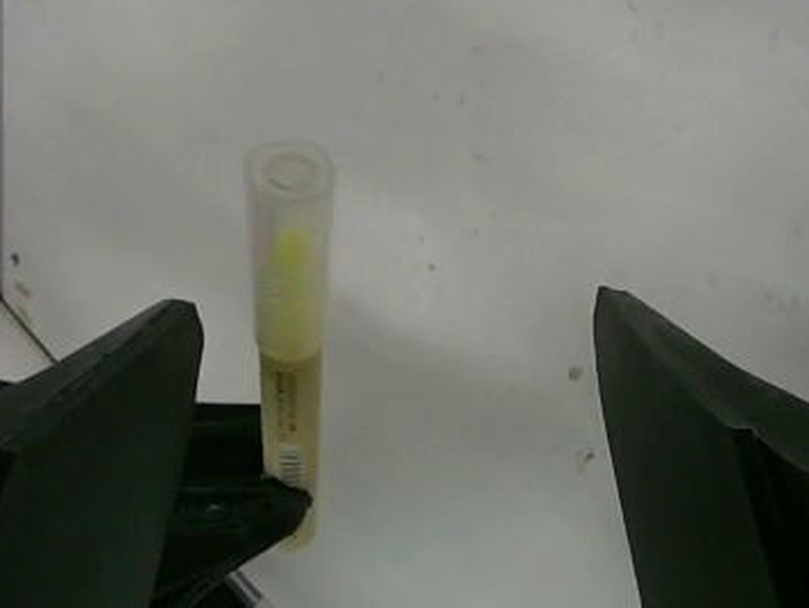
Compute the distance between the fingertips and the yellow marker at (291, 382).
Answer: 2.9 centimetres
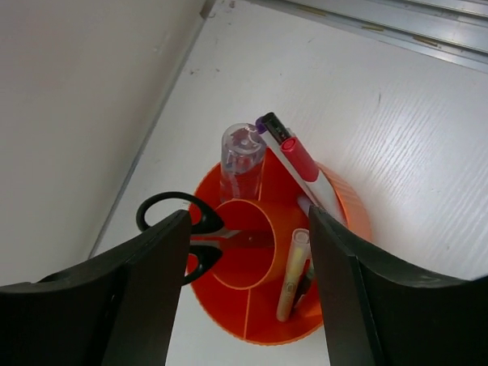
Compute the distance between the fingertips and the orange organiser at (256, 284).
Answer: 8.1 centimetres
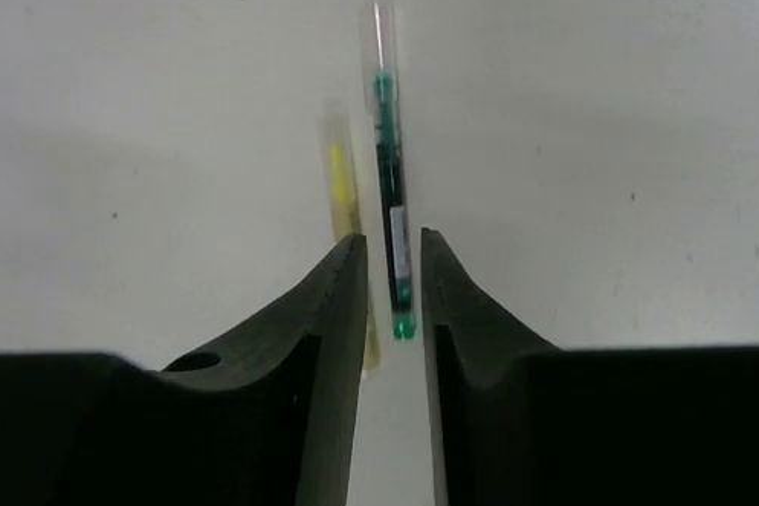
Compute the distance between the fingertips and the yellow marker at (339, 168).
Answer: 12.2 centimetres
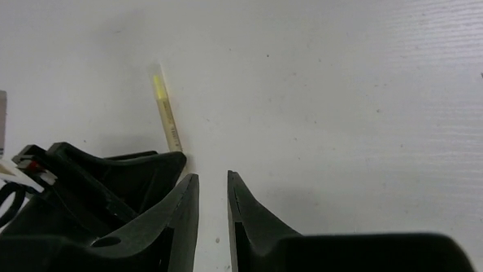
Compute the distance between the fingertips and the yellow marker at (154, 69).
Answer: 21.7 centimetres
